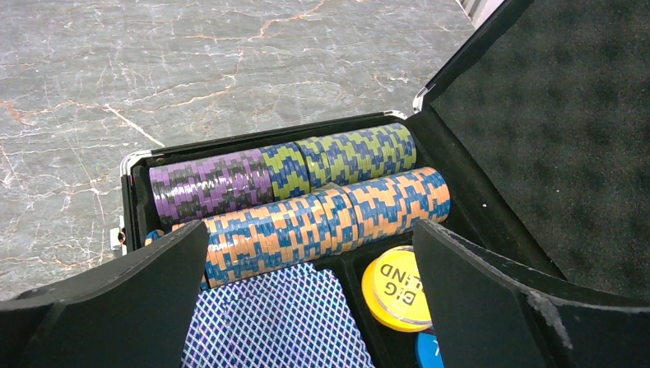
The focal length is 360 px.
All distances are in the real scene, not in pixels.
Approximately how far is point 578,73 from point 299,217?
18.4cm

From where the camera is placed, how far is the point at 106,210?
0.758ft

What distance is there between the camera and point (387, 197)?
8.47 inches

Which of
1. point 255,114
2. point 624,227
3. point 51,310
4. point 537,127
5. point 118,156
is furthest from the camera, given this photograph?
point 255,114

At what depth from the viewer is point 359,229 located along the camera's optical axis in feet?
0.678

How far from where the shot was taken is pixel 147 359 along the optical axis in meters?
0.094

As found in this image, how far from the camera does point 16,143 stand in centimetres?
25.0

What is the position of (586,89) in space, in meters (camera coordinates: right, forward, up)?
(0.151, 0.209, 0.055)

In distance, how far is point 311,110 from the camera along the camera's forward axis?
0.320m

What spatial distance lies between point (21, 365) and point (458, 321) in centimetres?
10.4

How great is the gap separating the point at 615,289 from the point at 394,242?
117 millimetres

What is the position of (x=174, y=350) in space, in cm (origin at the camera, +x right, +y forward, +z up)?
(-4.8, 11.1, -5.3)

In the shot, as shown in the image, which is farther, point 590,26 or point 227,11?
point 227,11

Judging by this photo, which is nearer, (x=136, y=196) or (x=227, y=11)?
(x=136, y=196)

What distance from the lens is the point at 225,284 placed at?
186 millimetres

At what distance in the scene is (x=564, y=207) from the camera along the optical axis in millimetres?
212

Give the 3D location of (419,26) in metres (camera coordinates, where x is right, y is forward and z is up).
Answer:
(0.116, 0.441, 0.194)

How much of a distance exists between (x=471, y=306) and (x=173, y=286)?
0.089m

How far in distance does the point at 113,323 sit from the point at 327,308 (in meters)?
0.126

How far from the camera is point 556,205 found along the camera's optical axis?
0.216m

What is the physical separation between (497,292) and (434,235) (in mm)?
43

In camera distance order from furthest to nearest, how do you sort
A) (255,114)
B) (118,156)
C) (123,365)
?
(255,114) → (118,156) → (123,365)

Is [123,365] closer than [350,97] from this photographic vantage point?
Yes
